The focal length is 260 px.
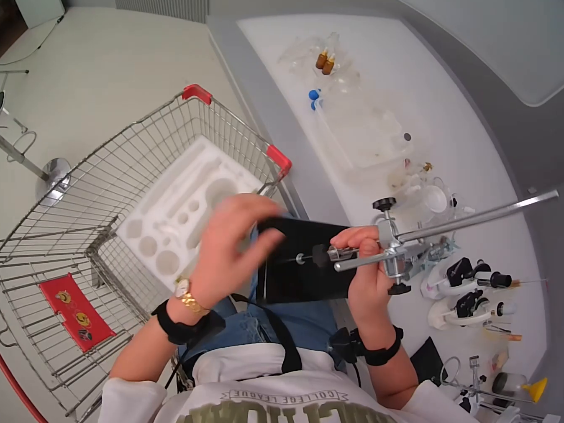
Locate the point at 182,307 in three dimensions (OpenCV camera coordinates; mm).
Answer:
(-125, 121, 294)

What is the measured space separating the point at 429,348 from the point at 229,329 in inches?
25.23

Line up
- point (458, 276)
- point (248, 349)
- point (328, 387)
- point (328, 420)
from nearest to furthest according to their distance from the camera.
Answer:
point (328, 420) < point (328, 387) < point (248, 349) < point (458, 276)

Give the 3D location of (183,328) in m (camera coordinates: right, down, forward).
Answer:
(-0.127, 0.152, 0.295)

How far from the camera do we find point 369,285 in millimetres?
255

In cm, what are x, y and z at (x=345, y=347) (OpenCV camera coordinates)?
(9.5, 20.1, 33.8)

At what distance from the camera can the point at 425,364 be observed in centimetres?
63.4

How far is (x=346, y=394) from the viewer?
0.717 feet

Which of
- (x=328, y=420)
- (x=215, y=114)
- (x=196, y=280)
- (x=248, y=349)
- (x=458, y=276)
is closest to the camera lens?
(x=328, y=420)

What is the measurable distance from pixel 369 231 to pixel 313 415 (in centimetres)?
19.7

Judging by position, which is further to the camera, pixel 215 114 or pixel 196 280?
pixel 215 114

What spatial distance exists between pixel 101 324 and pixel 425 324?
3.410 ft

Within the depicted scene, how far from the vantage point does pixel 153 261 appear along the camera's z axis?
2.433 feet

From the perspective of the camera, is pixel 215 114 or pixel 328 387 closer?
pixel 328 387

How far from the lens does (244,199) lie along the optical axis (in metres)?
0.309

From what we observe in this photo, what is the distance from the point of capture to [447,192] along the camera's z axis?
643 mm

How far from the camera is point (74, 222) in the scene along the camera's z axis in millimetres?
669

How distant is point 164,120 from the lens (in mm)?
720

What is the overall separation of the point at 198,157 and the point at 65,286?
64.3 cm

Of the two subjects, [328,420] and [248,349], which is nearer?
[328,420]

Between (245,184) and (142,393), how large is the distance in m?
0.676

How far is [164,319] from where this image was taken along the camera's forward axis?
0.962ft

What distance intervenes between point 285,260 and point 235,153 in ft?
1.784
